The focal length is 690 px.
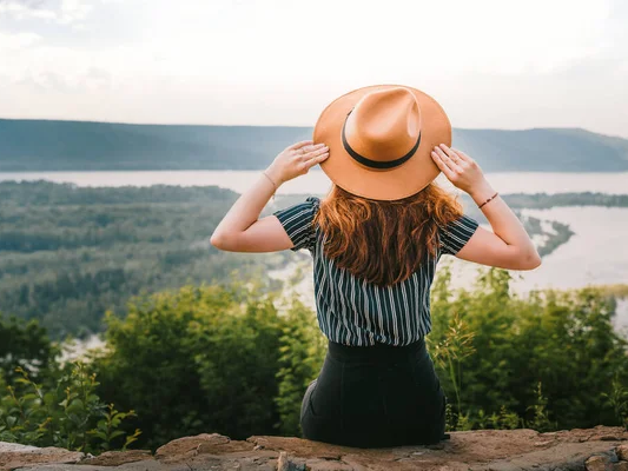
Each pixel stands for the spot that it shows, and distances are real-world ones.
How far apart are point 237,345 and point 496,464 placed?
2.93 meters

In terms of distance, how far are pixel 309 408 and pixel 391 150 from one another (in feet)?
3.06

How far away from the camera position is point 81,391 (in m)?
3.40

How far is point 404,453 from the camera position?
2313 mm

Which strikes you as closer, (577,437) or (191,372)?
(577,437)

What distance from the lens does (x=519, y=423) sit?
422 centimetres

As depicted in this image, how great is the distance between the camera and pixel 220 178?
666cm

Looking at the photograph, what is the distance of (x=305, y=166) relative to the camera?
83.1 inches

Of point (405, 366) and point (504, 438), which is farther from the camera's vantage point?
point (504, 438)

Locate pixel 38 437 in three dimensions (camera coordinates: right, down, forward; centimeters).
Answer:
(-133, 98, 334)

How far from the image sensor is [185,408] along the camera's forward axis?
16.5ft

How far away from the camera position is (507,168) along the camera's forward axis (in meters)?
6.08

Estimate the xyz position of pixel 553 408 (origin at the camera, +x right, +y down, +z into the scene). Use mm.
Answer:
(1529, 1103, 4364)

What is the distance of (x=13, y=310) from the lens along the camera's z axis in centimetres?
602

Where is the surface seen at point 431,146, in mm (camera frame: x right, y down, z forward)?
(371, -280, 2154)

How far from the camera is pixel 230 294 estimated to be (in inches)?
225

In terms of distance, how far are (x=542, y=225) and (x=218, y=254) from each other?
2910 mm

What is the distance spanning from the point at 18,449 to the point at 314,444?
115 cm

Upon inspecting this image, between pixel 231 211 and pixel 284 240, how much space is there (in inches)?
7.3

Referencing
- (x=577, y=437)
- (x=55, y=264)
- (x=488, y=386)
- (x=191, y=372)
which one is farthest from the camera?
(x=55, y=264)

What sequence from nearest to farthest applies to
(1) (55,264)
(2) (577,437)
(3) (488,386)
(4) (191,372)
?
(2) (577,437) < (3) (488,386) < (4) (191,372) < (1) (55,264)

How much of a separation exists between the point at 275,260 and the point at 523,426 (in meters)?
2.76

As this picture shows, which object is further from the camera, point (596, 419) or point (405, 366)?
point (596, 419)
